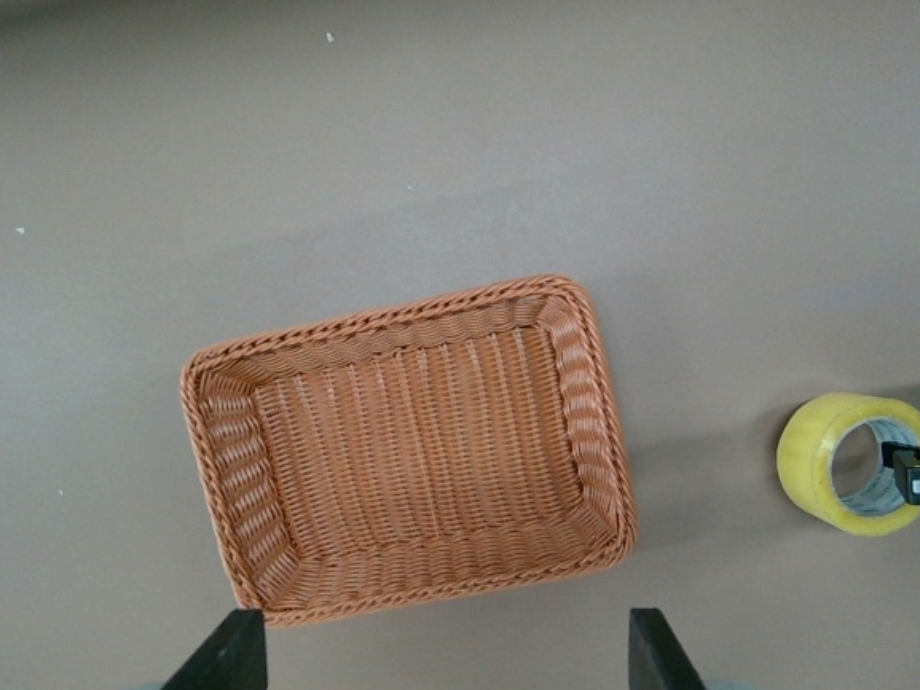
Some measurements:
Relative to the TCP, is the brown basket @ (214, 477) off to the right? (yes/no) No.
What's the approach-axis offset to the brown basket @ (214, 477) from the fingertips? About 340 mm.
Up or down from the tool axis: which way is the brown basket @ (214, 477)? Down.
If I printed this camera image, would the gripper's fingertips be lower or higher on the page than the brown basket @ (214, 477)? Lower.
